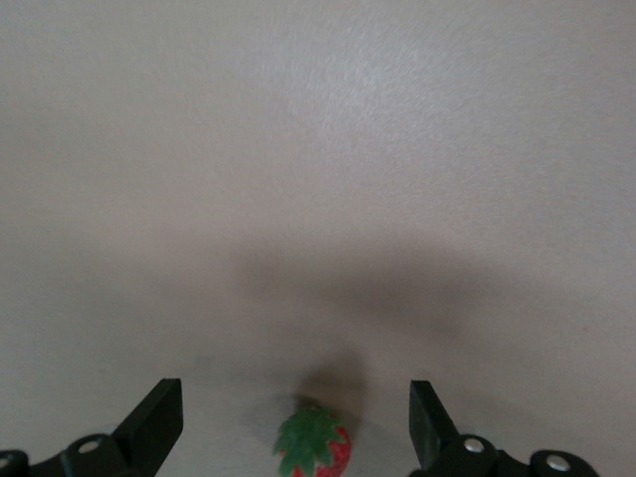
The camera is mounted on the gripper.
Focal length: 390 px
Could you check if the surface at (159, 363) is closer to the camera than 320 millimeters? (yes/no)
yes
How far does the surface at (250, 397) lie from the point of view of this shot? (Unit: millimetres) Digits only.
177
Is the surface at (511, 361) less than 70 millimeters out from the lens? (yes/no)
no
